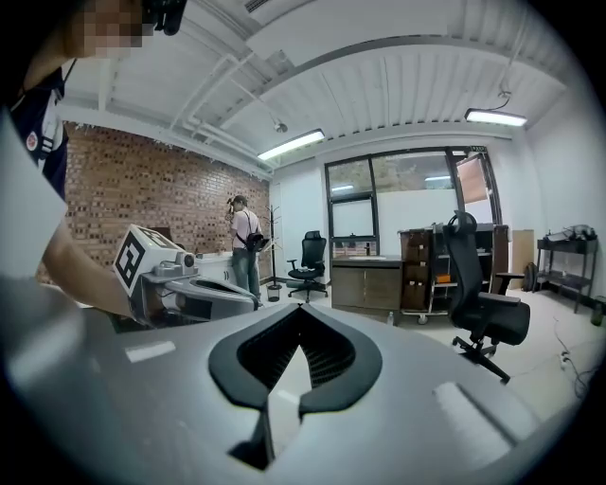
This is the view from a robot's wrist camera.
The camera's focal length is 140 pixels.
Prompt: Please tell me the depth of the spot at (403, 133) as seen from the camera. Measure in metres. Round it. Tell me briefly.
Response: That's 1.8 metres.

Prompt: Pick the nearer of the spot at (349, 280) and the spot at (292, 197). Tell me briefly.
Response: The closer one is the spot at (349, 280).

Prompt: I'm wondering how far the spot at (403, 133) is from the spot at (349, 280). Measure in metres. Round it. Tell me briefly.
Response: ~2.6 metres

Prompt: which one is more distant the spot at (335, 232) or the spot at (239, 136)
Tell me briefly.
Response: I'd go with the spot at (335, 232).

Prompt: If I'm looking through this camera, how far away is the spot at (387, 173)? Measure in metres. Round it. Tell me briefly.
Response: Around 2.4 metres.

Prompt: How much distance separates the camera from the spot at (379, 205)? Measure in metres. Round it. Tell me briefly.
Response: 2.5 metres.

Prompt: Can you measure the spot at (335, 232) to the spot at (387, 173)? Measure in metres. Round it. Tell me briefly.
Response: Best guess: 1.6 metres.

